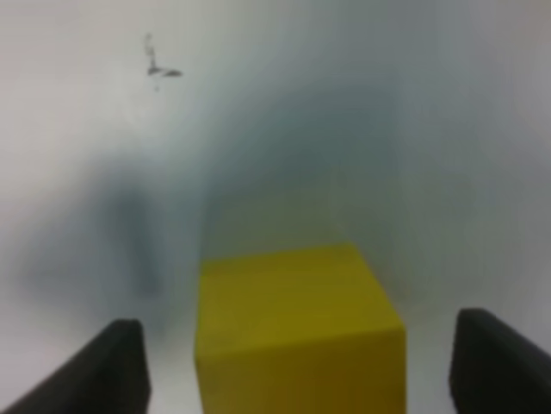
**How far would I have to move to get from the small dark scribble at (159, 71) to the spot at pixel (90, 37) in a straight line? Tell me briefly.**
Looks like 0.6 in.

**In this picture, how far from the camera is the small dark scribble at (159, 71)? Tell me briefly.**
Somewhere near 4.6 in.

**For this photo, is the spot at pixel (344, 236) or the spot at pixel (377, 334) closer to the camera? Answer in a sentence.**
The spot at pixel (377, 334) is closest.

